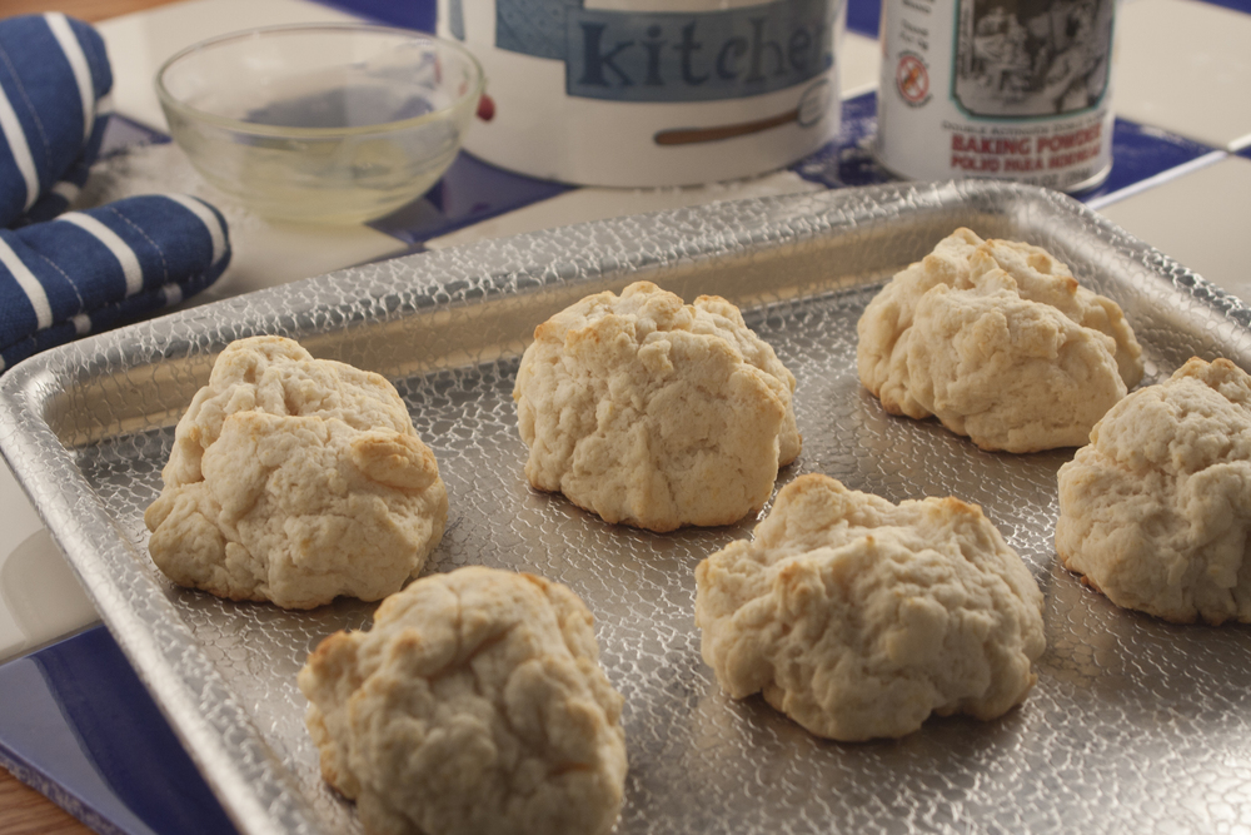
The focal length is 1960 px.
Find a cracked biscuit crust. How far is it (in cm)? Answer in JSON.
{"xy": [871, 612], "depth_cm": 44.8}
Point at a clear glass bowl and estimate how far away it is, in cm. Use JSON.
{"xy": [322, 117], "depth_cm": 65.6}
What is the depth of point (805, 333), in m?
0.575
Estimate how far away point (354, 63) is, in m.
0.675
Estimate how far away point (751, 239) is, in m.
0.582
